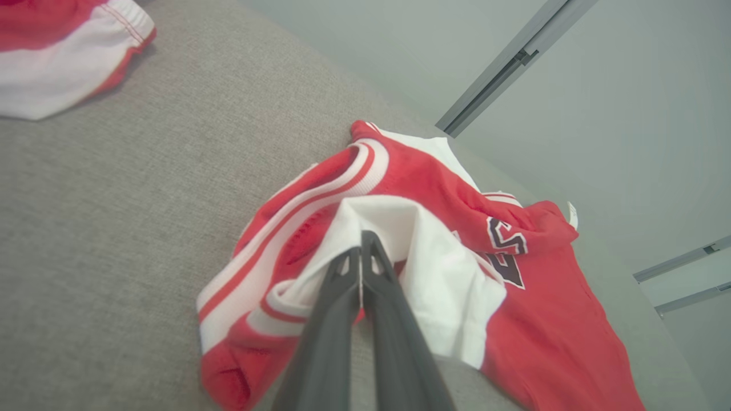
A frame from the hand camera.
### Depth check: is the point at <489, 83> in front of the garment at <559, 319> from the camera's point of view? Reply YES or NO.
NO

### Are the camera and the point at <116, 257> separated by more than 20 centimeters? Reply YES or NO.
NO

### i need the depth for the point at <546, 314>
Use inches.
It's roughly 9.1 inches from the lens.

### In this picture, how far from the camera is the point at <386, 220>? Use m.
Its depth is about 0.110 meters.

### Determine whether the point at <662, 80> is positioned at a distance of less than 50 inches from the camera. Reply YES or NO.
YES

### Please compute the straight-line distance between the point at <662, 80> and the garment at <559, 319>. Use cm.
Roughly 65.2 centimeters.

